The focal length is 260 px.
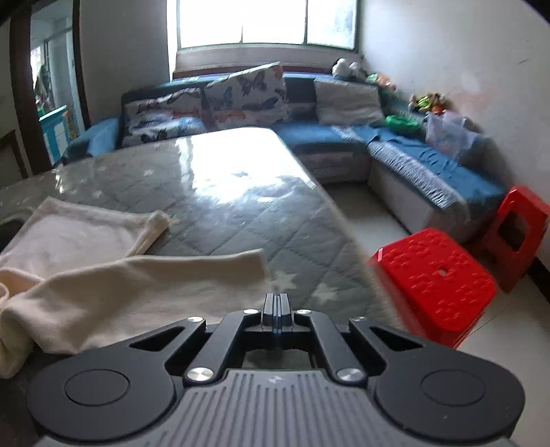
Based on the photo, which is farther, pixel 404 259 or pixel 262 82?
pixel 262 82

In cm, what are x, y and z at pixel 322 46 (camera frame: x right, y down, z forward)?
(55.7, -222.0, 231.5)

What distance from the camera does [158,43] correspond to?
1.451 m

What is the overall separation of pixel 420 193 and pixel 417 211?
4.24 inches

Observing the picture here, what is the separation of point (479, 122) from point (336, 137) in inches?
44.74

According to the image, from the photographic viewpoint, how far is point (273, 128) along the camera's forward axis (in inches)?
67.62

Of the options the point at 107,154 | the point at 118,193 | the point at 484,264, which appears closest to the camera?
the point at 118,193

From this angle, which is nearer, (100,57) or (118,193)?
(118,193)

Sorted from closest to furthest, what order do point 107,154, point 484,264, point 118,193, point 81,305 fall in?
point 81,305, point 118,193, point 107,154, point 484,264

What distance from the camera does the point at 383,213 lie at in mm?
1510

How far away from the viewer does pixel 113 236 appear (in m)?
0.263

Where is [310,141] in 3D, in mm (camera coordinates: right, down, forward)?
(223, -607, 1511)

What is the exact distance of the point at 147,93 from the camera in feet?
5.233

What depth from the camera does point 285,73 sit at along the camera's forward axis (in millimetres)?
1911

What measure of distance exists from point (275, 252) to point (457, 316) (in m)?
0.428

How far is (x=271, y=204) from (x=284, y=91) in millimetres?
1828

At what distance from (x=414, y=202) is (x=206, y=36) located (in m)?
2.599

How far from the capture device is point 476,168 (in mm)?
1314

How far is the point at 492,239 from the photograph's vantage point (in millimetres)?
1058

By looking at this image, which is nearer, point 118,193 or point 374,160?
point 118,193

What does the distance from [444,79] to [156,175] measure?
224.1cm

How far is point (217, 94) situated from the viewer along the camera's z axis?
5.522ft

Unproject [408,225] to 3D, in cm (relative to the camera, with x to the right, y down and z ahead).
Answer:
(77.5, -7.7, 133.7)
